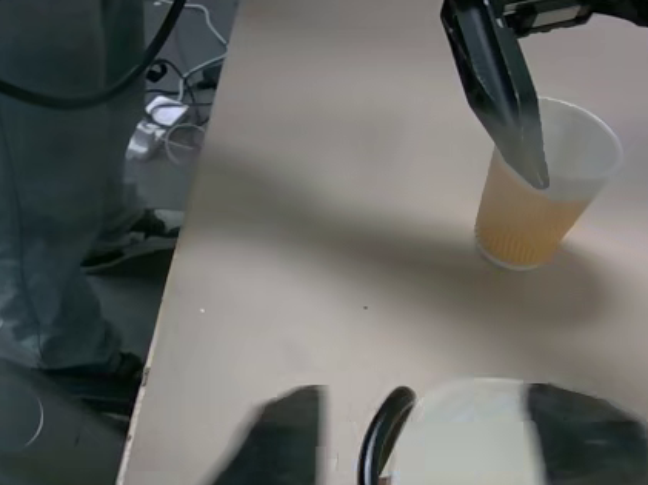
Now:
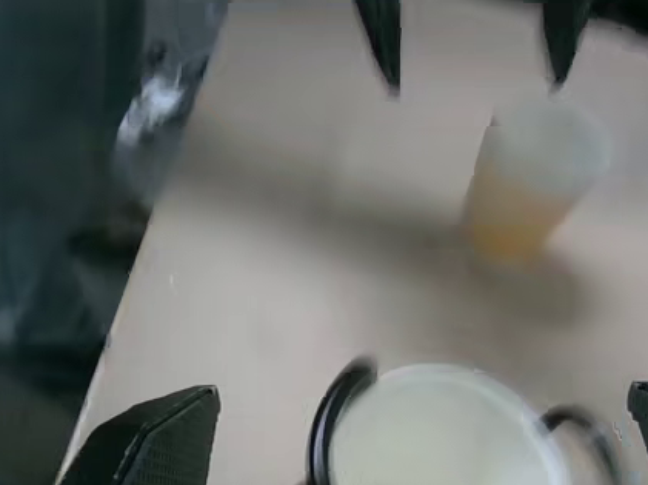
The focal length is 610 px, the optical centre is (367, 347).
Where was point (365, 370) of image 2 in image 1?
[405, 401]
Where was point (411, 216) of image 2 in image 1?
[426, 228]
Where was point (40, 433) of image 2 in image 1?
[81, 463]
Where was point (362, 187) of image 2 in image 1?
[376, 202]
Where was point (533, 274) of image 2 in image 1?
[549, 276]
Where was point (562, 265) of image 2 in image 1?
[578, 265]
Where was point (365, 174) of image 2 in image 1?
[378, 190]
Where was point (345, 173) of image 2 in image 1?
[358, 190]
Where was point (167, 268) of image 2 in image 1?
[195, 300]
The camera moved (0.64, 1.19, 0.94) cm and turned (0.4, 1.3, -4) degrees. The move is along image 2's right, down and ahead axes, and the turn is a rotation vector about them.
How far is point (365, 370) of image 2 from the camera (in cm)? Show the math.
Match in image 1: (405, 401)
Lens distortion: small
Corrected for the turn = (405, 401) rotated by (-0.4, -1.3, 4) degrees = (387, 407)
Shift in y = 407 - 370 = 37 px
Pixels from centre = 407 - 347 = 60 px
Depth = (focal length * move down - pixels from centre * move ahead) / shift = (610 * 1.19 - 60 * 0.94) / 37 = (725.9 - 56.4) / 37 = 669.5 / 37 = 18.1 cm
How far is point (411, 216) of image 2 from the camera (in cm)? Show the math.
Match in image 1: (426, 228)
Lens distortion: small
Corrected for the turn = (426, 228) rotated by (-0.4, -1.3, 4) degrees = (420, 237)
Shift in y = 237 - 216 = 21 px
Pixels from centre = 237 - 347 = -110 px
Depth = (focal length * move down - pixels from centre * move ahead) / shift = (610 * 1.19 - (-110) * 0.94) / 21 = (725.9 - (-103.4)) / 21 = 829.3 / 21 = 39.5 cm
